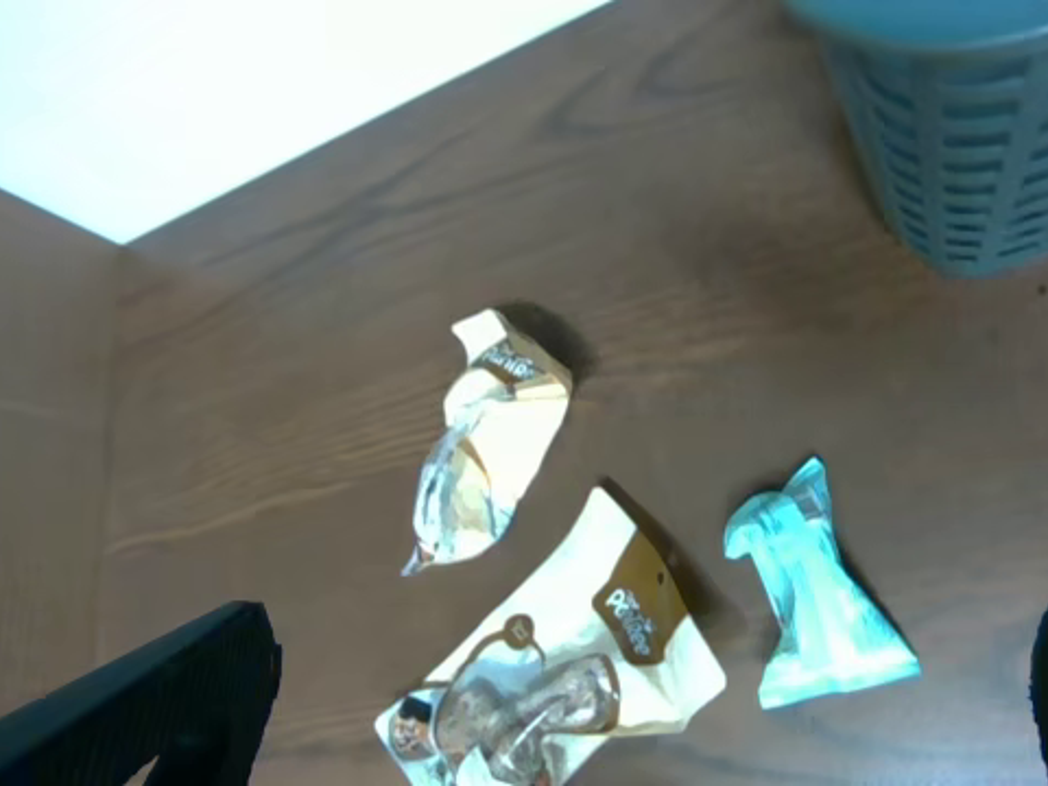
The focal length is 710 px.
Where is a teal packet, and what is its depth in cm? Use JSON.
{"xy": [846, 653], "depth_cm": 37.5}
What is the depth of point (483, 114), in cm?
62.6
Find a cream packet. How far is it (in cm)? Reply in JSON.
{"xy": [509, 394], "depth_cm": 48.1}
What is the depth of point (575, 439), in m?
0.507
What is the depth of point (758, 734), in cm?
41.2
